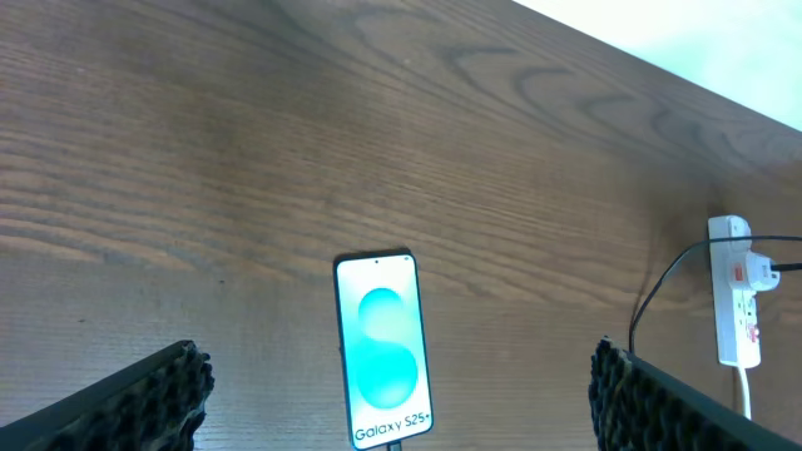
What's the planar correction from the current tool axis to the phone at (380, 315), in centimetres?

Left by 2.0 cm; down by 15.1 cm.

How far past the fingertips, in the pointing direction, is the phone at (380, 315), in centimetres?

Roughly 21.1 cm.

